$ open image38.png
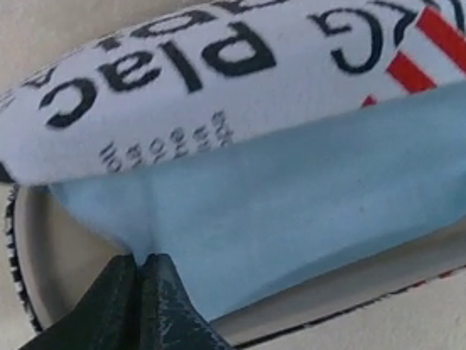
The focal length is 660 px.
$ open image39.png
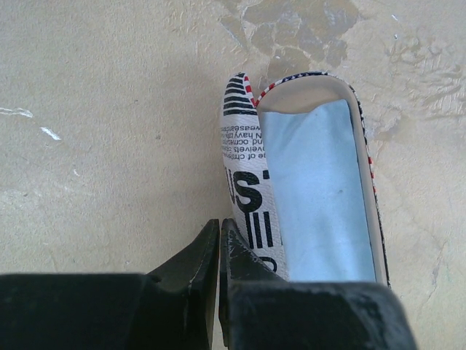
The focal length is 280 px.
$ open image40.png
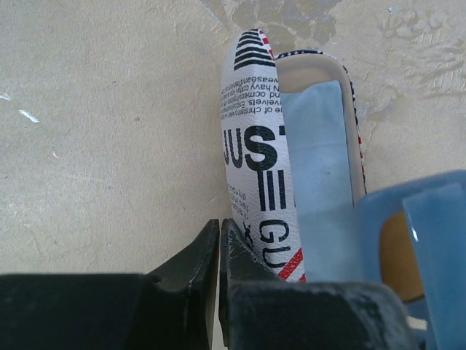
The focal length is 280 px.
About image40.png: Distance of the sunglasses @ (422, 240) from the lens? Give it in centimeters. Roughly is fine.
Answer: 9 cm
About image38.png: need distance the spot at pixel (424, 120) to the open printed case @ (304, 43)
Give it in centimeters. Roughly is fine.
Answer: 9 cm
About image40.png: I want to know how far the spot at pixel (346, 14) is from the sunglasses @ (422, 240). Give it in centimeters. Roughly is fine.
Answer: 16 cm
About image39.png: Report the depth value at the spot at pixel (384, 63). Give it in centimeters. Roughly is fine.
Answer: 20 cm
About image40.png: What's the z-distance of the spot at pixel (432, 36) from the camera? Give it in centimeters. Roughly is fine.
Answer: 20 cm
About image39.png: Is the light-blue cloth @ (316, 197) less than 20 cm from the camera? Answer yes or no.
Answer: yes
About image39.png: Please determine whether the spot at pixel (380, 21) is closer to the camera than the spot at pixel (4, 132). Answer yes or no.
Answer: no
